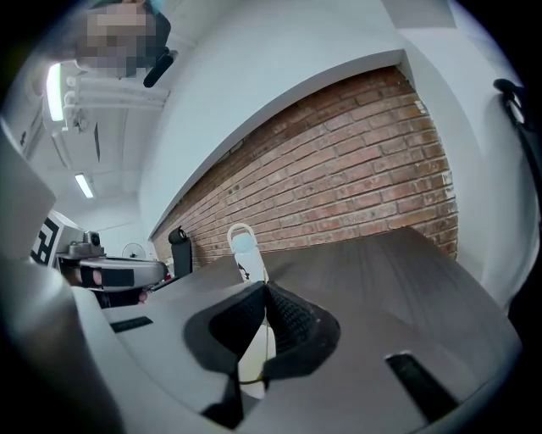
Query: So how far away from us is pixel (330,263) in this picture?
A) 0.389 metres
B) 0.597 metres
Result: A
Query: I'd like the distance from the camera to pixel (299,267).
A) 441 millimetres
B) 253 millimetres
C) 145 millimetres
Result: A
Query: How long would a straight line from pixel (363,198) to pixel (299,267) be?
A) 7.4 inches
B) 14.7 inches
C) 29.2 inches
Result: B
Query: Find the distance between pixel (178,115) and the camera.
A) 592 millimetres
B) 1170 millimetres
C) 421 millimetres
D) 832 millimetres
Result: D
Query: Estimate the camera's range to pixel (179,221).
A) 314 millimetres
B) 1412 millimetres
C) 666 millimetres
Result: B
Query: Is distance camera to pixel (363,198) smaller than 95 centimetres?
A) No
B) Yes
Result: B
